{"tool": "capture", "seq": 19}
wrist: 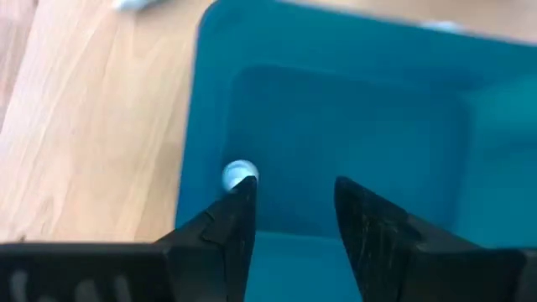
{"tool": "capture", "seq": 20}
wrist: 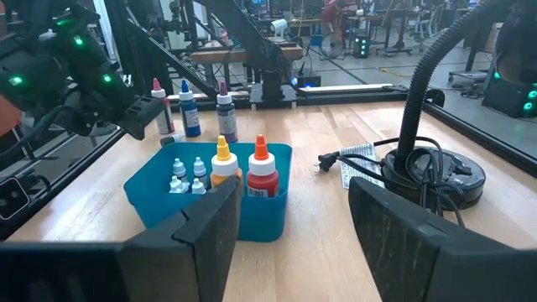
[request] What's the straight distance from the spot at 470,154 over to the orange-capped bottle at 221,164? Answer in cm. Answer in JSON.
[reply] {"answer_cm": 43.4}
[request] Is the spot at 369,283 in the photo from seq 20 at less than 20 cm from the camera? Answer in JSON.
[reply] {"answer": false}
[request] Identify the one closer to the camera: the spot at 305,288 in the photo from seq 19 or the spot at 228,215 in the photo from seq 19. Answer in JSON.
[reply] {"answer": "spot at 228,215 in the photo from seq 19"}
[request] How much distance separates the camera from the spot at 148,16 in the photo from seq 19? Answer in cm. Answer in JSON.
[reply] {"answer_cm": 16.7}
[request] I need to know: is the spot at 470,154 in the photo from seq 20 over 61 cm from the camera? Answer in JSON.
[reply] {"answer": false}
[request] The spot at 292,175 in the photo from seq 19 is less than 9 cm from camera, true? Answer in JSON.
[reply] {"answer": false}
